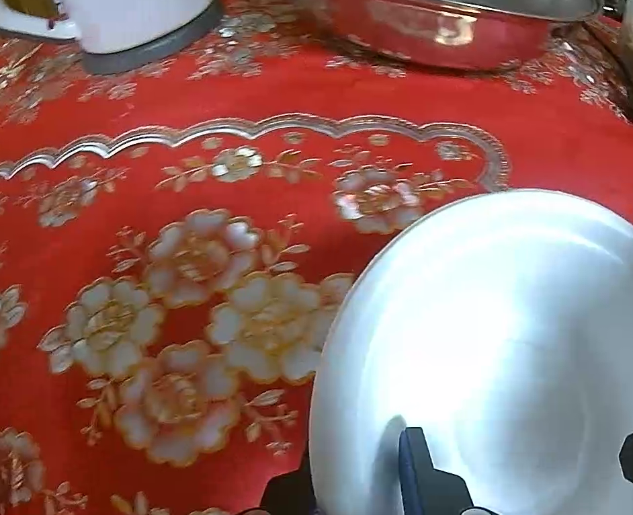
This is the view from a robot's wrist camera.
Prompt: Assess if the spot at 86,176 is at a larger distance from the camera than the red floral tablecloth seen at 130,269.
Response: Yes.

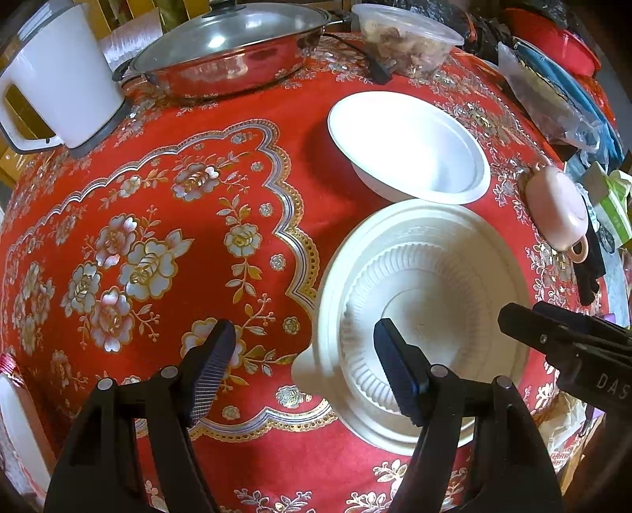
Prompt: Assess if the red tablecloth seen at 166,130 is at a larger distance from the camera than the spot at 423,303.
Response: Yes.

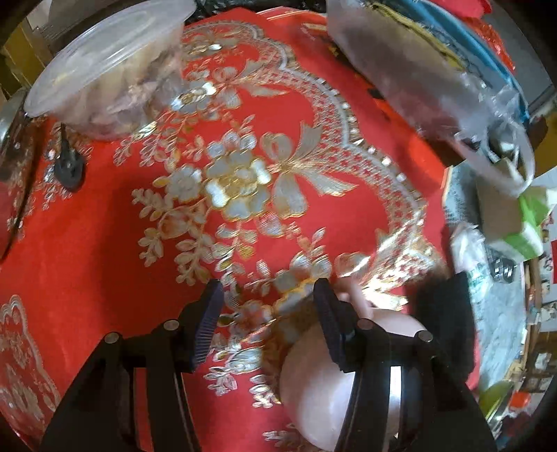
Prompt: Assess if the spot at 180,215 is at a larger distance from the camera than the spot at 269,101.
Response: No.

